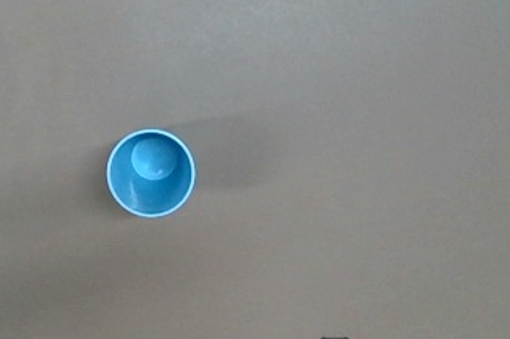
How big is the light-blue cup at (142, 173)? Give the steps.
Real size ≈ 8.8 cm
Endpoints: (106, 173), (195, 173)
Size in pixels = 195 - 106 = 89 px
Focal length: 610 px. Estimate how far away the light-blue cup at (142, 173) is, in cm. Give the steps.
Distance = focal length * real size / size in pixels = 610 * 8.8 / 89 = 60.3 cm
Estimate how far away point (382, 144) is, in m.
0.641
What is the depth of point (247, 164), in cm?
64.5
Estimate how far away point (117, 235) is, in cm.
65.4
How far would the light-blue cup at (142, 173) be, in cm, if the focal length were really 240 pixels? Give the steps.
Distance = focal length * real size / size in pixels = 240 * 8.8 / 89 = 23.7 cm
